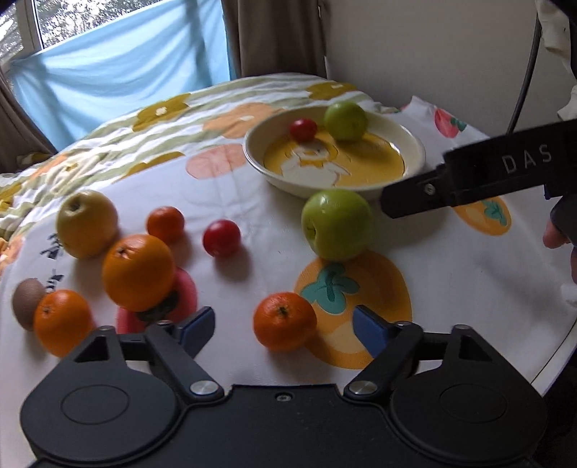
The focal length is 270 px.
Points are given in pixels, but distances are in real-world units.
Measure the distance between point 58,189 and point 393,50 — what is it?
139.8cm

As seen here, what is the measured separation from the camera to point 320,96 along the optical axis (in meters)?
0.896

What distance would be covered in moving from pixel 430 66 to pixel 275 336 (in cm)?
102.5

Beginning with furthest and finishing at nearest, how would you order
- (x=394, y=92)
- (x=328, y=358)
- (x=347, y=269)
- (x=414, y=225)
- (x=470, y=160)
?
(x=394, y=92)
(x=414, y=225)
(x=347, y=269)
(x=328, y=358)
(x=470, y=160)

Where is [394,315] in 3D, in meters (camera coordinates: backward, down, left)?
(-0.177, 0.046, -0.079)

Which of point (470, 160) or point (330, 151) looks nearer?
point (470, 160)

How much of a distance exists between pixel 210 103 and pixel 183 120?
15.2 centimetres

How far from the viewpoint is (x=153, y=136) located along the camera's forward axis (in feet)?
2.729

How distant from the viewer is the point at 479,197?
0.085 metres

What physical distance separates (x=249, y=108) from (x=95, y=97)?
1.033 metres

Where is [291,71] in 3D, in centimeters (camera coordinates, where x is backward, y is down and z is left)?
(-128.3, -101.7, -4.1)

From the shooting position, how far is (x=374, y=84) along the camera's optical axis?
3.284 ft

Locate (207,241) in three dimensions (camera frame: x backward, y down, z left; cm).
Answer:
(-20.8, -0.7, 6.1)

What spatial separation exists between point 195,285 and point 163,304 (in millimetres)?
30

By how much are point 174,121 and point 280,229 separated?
901 mm

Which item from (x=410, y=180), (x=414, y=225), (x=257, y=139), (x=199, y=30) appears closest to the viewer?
(x=410, y=180)

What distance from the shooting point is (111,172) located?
2.393 ft

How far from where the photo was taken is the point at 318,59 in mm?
1218

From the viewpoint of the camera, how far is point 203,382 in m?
0.064

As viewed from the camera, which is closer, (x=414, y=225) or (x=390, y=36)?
(x=414, y=225)

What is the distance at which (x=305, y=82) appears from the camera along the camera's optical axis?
1.049 m

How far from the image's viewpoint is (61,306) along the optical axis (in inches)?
5.99

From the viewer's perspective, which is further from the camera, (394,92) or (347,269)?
(394,92)
